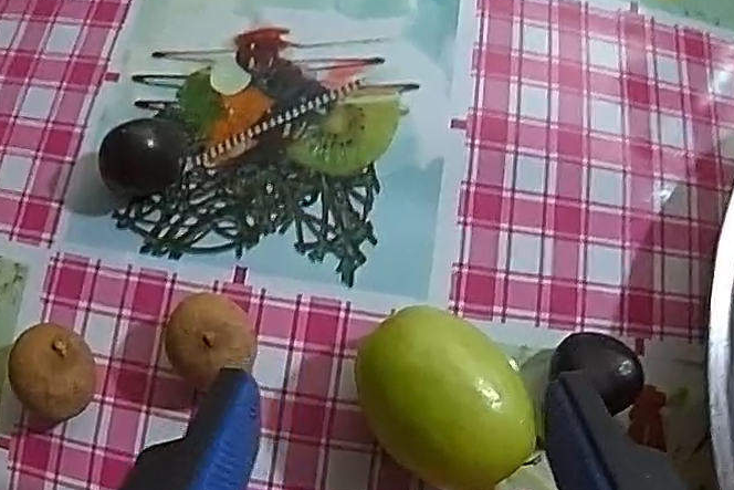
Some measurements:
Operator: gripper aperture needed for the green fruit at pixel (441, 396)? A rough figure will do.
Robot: Approx. 4 centimetres
